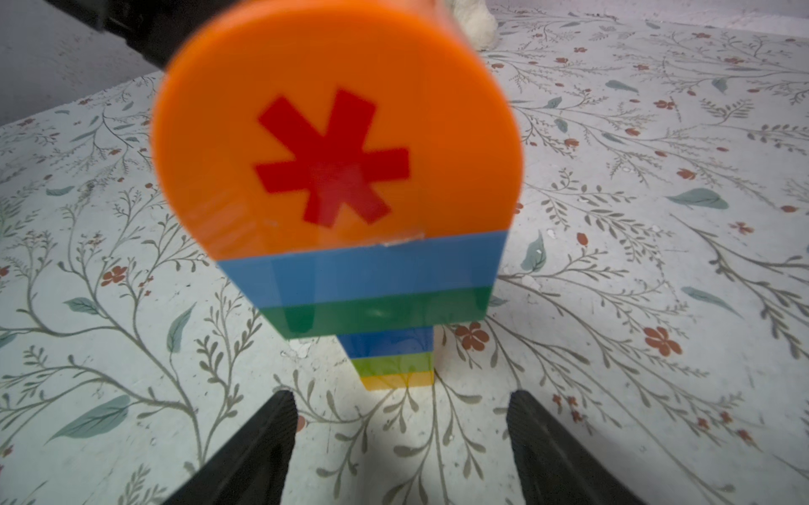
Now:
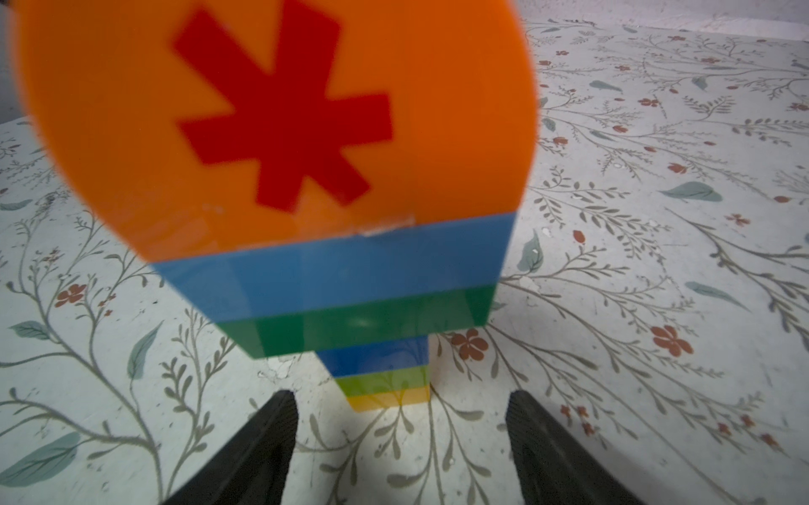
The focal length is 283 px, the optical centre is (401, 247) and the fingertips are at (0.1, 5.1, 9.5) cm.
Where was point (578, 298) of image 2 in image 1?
[577, 297]
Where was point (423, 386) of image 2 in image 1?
[428, 371]
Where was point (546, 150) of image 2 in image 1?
[557, 153]
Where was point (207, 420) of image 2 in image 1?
[237, 391]
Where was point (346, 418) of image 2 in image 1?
[359, 395]
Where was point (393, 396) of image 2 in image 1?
[401, 378]
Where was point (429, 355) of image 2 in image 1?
[434, 343]
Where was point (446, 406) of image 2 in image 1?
[448, 390]
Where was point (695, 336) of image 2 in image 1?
[685, 338]
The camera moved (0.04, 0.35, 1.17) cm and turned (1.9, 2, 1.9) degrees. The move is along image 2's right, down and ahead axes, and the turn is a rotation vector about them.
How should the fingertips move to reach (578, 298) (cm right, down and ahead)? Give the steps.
Same point in image 1: (577, 297)
Lens distortion: small
Without the rotation = (577, 297) rotated by (-1.9, -2, -1.9) degrees = (566, 300)
Disparity in x = 566 − 578 = -12 px
Pixels from centre = 566 − 401 = 165 px
Depth = (focal length × move right − pixels from centre × move ahead) ÷ disparity = (283 × 0.04 − 165 × 1.17) ÷ (-12) = (11.32 − 193.05) ÷ (-12) = -181.73 ÷ (-12) = 15.1 cm
Right of the camera = (x − centre x) × depth ÷ focal length = (578 − 401) × 15.1 ÷ 283 = 9.4 cm
Down from the camera = (y − centre y) × depth ÷ focal length = (298 − 247) × 15.1 ÷ 283 = 2.7 cm
From the fingertips = (right, down, depth) − fingertips = (9.4, 2.7, 15.1) − (0.1, 5.1, 9.5) = (9.3, -2.4, 5.6) cm
Between the fingers? no
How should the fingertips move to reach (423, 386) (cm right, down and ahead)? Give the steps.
Same point in image 1: (428, 371)
Lens distortion: small
Without the rotation = (428, 371) rotated by (-1.9, -2, -1.9) degrees = (423, 381)
Disparity in y = 381 − 386 = -5 px, too small to triangulate
Depth ≈ 10.5 cm
Right of the camera ≈ 0.8 cm
Down from the camera ≈ 4.8 cm
From the fingertips = (right, down, depth) − fingertips = (0.8, 4.8, 10.5) − (0.1, 5.1, 9.5) = (0.7, -0.3, 1.0) cm
Between the fingers? maybe
